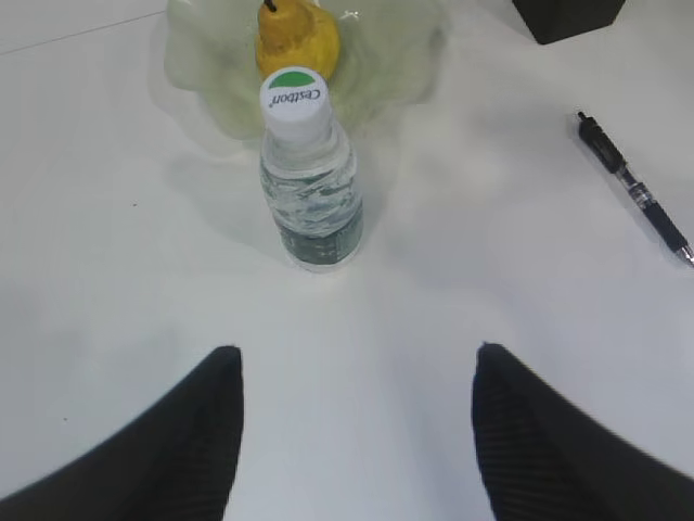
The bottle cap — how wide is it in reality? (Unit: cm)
My estimate is 3.0 cm.
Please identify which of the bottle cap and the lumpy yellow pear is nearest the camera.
Going with the bottle cap.
